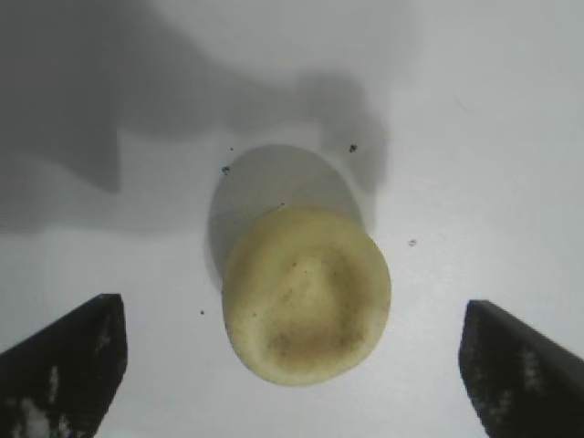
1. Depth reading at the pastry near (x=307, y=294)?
Around 14.1 centimeters.
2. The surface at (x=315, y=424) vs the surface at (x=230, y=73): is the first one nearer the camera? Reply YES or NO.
NO.
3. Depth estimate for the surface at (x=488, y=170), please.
Around 17.4 centimeters.
